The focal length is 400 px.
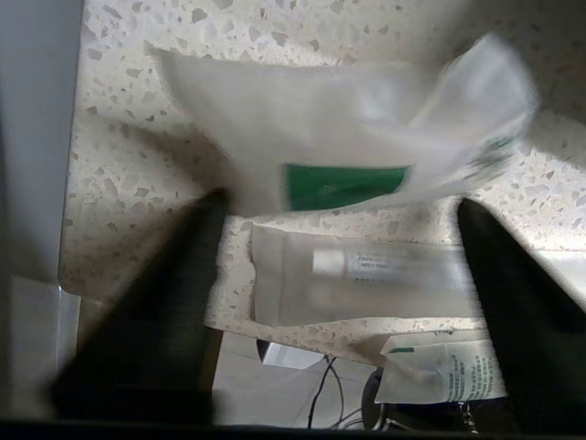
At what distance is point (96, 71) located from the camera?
11.1 cm

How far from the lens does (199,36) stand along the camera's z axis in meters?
0.106

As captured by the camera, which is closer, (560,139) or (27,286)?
(560,139)

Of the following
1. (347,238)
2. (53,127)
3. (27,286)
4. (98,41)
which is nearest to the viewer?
(98,41)

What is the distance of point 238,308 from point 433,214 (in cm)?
8.1

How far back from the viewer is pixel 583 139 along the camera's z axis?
0.119 metres

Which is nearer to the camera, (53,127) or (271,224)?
(271,224)

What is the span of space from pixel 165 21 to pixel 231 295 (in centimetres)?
9.3

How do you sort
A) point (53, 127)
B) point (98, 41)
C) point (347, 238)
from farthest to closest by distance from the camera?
point (53, 127), point (347, 238), point (98, 41)

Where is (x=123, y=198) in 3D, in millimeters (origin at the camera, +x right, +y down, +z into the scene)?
(-55, -7, 131)

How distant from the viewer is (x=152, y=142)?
121 mm

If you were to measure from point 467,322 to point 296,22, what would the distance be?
0.122m

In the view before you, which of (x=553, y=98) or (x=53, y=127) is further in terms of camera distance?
(x=53, y=127)

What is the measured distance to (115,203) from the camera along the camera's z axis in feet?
0.431

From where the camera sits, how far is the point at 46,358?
497 mm

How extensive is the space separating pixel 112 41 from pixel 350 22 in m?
0.063

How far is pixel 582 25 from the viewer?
10.3 centimetres

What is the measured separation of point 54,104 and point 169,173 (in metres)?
0.293

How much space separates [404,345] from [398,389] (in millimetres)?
18

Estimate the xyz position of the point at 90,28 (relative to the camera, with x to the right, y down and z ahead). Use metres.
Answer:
(-0.053, -0.050, 0.105)

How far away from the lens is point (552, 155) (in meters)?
0.122

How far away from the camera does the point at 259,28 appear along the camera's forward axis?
0.105 meters

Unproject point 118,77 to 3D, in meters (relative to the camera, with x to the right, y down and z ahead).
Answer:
(-0.048, -0.039, 0.112)
